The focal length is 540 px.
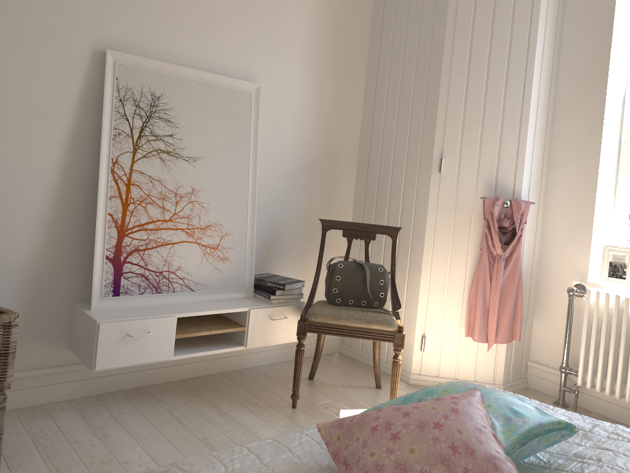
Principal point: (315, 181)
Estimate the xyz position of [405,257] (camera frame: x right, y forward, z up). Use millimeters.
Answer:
(539, 3223, -451)

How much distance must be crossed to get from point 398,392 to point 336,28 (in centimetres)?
217

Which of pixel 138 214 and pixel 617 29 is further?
pixel 617 29

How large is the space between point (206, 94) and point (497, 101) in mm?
1629

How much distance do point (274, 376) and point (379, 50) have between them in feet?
6.88

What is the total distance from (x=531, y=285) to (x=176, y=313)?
81.4 inches

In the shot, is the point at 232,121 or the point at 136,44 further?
the point at 232,121

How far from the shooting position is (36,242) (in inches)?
92.8

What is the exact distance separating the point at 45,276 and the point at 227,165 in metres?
1.00

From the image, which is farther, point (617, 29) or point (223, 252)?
point (617, 29)

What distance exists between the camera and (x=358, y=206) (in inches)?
140

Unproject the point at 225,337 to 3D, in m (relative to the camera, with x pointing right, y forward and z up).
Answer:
(-0.46, 2.82, -0.81)

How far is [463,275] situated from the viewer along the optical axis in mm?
3109

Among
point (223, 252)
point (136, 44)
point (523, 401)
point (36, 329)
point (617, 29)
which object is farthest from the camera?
point (617, 29)

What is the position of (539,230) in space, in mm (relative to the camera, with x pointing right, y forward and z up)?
(1341, 3245, -288)

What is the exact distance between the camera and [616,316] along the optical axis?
2.78 metres

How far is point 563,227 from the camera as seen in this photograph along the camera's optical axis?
10.4 feet

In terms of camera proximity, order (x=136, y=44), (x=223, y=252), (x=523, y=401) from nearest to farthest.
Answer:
1. (x=523, y=401)
2. (x=136, y=44)
3. (x=223, y=252)

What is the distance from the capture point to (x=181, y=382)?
280 cm

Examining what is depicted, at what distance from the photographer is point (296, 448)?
1216 mm

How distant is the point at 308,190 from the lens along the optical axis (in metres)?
3.33

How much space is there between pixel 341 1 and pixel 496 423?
2767mm

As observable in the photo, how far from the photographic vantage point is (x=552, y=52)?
3210 millimetres
